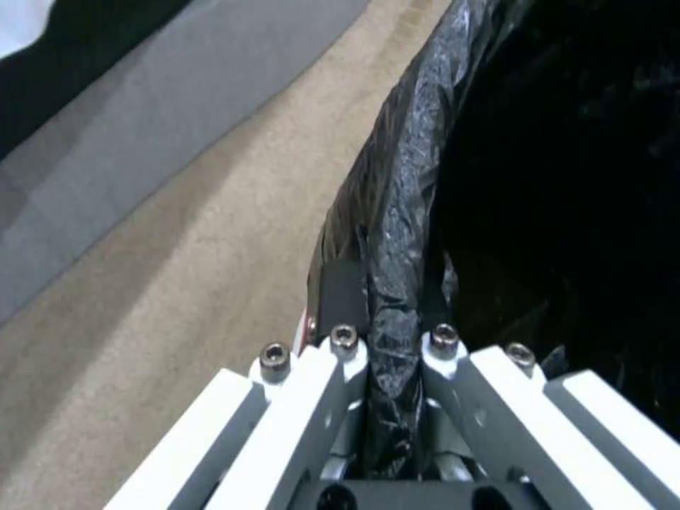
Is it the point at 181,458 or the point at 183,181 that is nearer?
the point at 181,458

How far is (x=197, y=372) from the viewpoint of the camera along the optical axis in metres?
0.428

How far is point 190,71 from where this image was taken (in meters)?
0.486

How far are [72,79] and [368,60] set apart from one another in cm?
54.9

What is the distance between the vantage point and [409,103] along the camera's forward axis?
0.110 m

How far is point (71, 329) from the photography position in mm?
436

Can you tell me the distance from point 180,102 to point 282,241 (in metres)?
0.211

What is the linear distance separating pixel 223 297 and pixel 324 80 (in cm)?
40.1

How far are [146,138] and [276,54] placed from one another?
0.828 feet

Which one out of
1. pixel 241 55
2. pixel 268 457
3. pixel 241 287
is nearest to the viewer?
pixel 268 457

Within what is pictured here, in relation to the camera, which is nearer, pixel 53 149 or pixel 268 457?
pixel 268 457

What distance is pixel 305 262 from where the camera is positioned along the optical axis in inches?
20.18

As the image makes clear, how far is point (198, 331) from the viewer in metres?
0.452

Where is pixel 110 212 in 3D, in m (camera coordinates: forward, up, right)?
(0.485, 0.043, -0.326)

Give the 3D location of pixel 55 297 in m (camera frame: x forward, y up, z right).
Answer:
(0.452, -0.044, -0.379)

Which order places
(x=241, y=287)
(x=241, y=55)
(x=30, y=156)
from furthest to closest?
(x=241, y=55) → (x=241, y=287) → (x=30, y=156)

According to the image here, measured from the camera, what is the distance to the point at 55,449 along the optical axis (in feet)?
1.236

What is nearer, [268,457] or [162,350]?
[268,457]

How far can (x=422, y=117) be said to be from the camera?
10.8 cm

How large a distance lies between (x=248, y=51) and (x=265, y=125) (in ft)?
0.328

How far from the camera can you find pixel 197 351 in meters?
0.439

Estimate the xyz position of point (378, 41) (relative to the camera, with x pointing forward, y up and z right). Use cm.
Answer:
(77.3, 35.8, 8.7)

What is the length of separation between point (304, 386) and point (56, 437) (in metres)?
0.457
